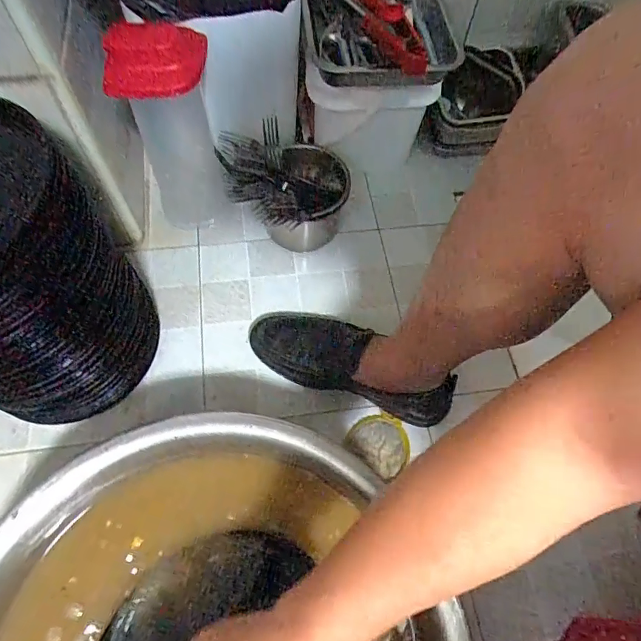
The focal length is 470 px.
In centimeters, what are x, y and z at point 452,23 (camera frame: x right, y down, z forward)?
(20.3, -45.6, 71.7)

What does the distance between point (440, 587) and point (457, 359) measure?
0.966 ft

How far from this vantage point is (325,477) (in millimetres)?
507

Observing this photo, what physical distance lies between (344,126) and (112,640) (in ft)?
2.430

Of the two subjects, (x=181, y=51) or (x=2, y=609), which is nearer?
(x=2, y=609)

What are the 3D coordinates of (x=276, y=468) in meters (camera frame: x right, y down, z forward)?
(-0.048, 0.162, 0.510)

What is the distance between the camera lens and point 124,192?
677 millimetres

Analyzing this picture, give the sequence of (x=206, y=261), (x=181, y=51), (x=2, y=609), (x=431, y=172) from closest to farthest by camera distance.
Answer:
1. (x=2, y=609)
2. (x=181, y=51)
3. (x=206, y=261)
4. (x=431, y=172)

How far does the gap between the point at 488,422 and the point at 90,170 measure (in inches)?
21.95

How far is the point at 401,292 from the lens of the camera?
30.32 inches

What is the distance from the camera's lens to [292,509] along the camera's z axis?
0.499 meters

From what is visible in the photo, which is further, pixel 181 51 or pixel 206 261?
pixel 206 261

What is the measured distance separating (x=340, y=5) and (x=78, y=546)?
73.4 centimetres

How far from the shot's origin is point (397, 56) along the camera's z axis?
631 millimetres

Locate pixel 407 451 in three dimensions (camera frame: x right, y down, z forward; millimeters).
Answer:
(117, 177, 627)

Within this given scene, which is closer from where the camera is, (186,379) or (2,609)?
(2,609)

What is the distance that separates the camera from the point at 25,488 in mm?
581

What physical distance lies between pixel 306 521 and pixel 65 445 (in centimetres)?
33.9

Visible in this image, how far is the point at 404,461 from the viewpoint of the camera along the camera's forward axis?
0.624 metres

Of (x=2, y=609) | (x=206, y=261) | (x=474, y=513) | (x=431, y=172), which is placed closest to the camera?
(x=474, y=513)

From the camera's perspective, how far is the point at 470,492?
27.4 cm

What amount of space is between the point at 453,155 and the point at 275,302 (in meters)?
0.454

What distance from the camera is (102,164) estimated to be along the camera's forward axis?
61.2cm
